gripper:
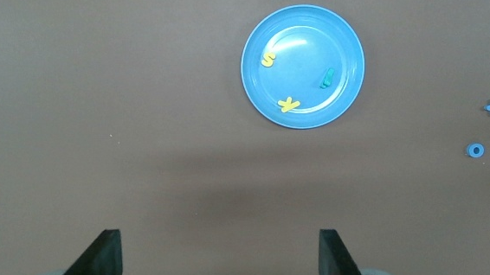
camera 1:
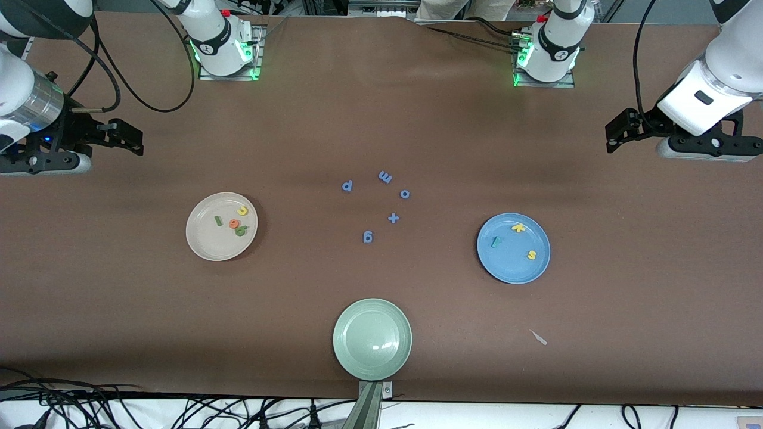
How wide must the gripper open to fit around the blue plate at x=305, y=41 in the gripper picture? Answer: I'd say 19.8cm.
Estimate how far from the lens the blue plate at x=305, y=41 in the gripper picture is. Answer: I'd say 54.9cm.
